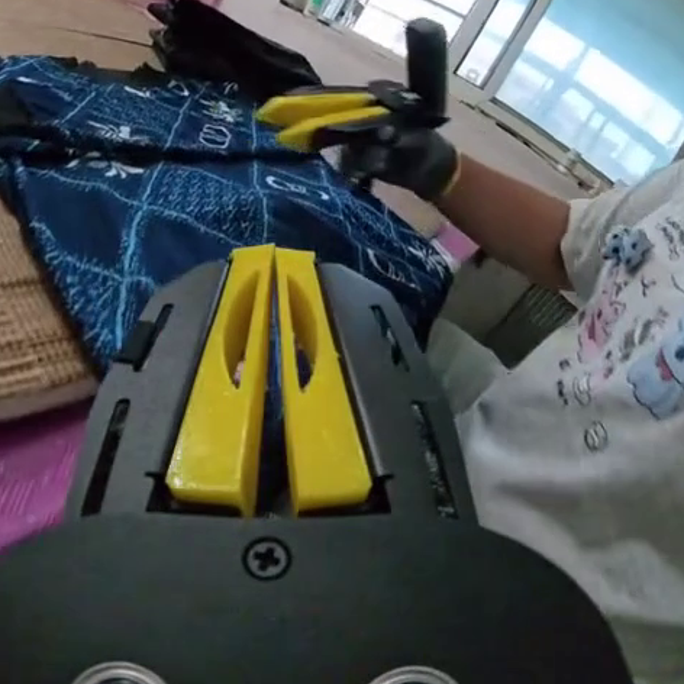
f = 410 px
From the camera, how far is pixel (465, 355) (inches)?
~27.6 in
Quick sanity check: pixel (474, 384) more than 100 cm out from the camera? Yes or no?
No
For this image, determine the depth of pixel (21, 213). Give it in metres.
~0.210 m
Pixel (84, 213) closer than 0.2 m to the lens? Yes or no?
No
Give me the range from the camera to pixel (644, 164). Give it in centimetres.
~118.8 cm
